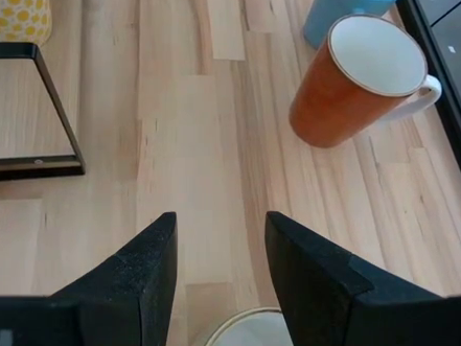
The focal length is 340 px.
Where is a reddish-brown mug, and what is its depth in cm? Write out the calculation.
Position in the image: (368, 68)
Edge pixels: (333, 24), (372, 121)
Apparent size = sqrt((372 - 333)**2 + (121 - 24)**2) = 105 px
Actual size ~ 9.9 cm
Depth = focal length * actual size / apparent size = 340 * 9.9 / 105 = 32.1 cm
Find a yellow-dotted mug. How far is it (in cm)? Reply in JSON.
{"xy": [1, 1], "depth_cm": 27.7}
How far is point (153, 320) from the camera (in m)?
0.069
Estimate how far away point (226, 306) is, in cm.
31.5
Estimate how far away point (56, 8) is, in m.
0.375
